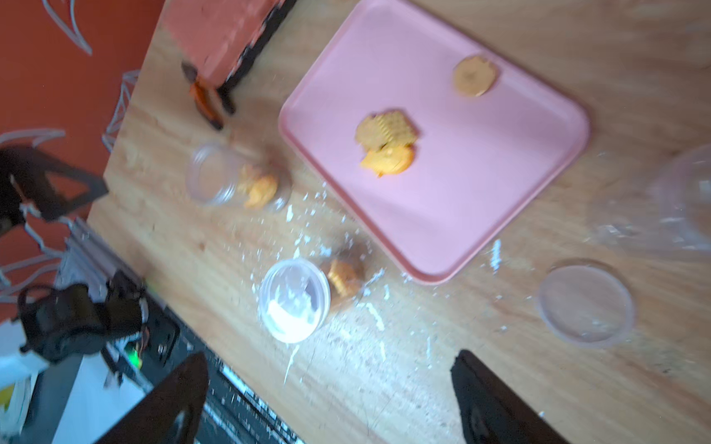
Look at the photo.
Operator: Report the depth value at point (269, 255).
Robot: 396mm or so.
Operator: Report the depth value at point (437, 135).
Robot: 328mm or so.
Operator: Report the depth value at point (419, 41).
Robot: 343mm or so.
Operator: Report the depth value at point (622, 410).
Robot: 264mm or so.
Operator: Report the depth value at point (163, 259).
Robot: 472mm or so.
